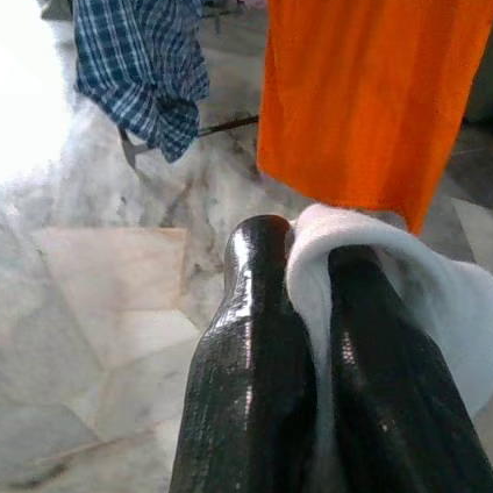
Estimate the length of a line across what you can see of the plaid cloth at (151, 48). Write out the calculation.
Actual span ≈ 16.3 cm
Opposite edges: (77, 48), (199, 48)
Apparent span = 199 - 77 = 122 px
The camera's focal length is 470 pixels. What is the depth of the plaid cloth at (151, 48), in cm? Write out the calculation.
Depth = focal length · actual span / apparent span = 470 · 16.3 / 122 = 62.8 cm
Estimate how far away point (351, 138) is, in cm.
85.6
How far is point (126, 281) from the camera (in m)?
0.916
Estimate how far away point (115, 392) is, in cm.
77.8
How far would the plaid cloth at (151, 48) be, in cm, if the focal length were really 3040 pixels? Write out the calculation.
Depth = focal length · actual span / apparent span = 3040 · 16.3 / 122 = 406.2 cm
